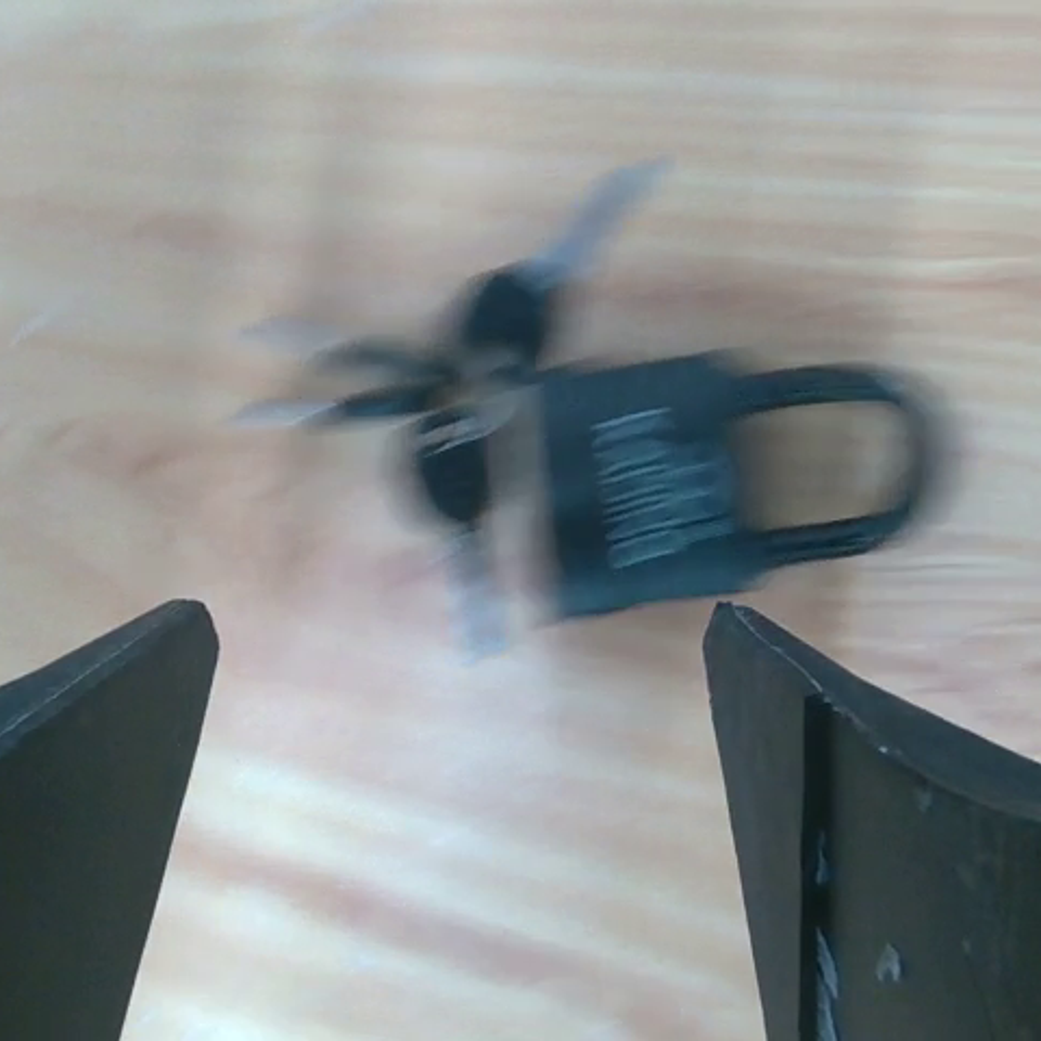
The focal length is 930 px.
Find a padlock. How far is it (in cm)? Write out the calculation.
Pixel: (649, 489)
Endpoints: (542, 495), (932, 455)
Size in the image = √((932 − 542)² + (495 − 455)²) = 392 px
Real size ≈ 8.4 cm
Depth = focal length × real size / size in the image = 930 × 8.4 / 392 = 19.9 cm
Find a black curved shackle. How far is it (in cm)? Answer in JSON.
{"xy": [820, 384], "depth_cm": 19.9}
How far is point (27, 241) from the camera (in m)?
0.28
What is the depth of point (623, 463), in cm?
19.7
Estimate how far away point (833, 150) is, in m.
0.21
